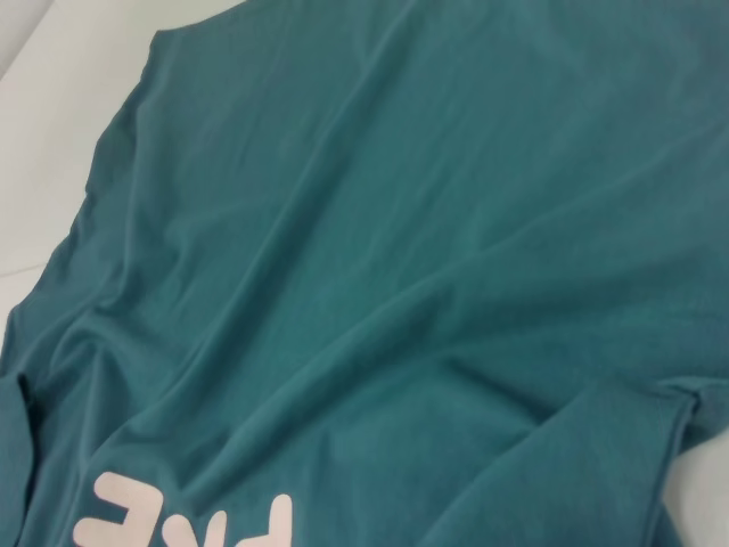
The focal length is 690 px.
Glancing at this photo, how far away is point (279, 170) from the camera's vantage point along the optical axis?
1.440ft

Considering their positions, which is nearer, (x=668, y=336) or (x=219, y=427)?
(x=668, y=336)

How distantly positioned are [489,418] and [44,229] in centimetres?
46.4

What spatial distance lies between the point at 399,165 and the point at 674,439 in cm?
21.2

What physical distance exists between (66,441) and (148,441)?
92 millimetres

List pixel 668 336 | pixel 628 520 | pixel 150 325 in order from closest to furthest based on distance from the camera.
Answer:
pixel 628 520 → pixel 668 336 → pixel 150 325

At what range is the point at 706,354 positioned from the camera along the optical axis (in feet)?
0.761

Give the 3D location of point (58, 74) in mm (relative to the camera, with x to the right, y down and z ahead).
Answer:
(-356, -230, 796)

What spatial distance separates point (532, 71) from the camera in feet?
1.197

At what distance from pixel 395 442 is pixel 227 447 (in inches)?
3.30

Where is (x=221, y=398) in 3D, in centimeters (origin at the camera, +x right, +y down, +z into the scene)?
(-7.4, 6.1, 34.3)

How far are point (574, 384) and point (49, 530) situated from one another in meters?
0.278

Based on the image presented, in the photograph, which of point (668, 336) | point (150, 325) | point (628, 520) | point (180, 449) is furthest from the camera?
point (150, 325)

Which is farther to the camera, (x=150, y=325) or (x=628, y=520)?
(x=150, y=325)

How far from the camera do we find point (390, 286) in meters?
0.330

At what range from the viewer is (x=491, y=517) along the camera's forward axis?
230mm

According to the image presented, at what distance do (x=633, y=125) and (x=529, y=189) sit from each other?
0.052 meters

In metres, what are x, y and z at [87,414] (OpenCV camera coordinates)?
(-0.155, 0.076, 0.380)

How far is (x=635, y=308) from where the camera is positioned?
25.3cm

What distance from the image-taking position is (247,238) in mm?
414

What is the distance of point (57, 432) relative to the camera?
40.3 cm

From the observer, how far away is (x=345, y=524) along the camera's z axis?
0.268 meters

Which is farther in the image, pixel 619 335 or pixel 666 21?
pixel 666 21
